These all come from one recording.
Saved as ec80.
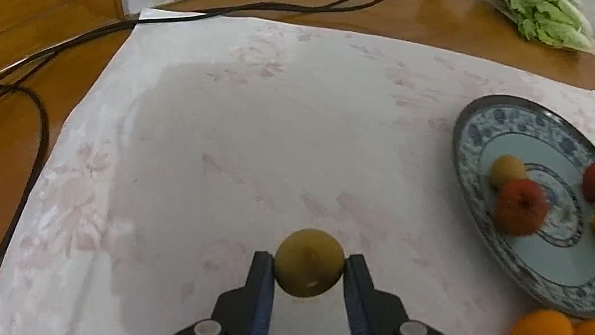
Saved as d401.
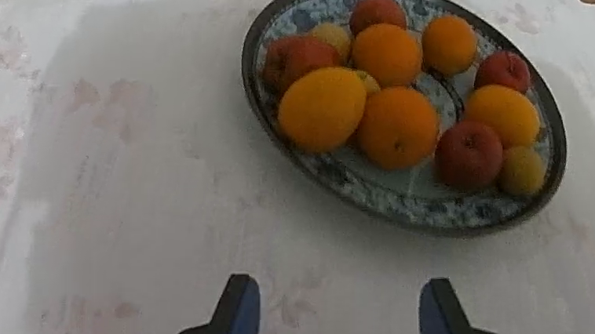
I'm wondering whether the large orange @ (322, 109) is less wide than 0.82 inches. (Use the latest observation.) nope
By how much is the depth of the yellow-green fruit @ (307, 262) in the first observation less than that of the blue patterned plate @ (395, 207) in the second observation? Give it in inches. 3.5 inches
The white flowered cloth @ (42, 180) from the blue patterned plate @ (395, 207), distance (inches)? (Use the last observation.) approx. 5.9 inches
